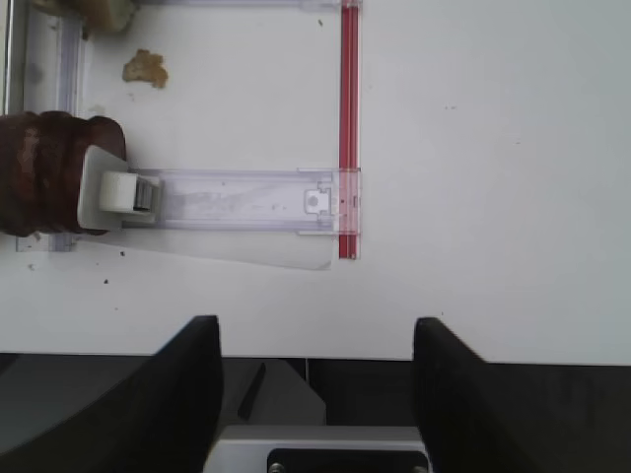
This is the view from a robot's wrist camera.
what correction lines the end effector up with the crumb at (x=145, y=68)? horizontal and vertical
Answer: Left 9.9 cm; up 5.3 cm.
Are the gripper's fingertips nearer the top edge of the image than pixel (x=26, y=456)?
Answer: Yes.
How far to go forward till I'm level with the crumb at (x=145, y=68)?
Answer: ~19.7 cm.
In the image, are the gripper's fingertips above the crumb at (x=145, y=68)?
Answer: No.
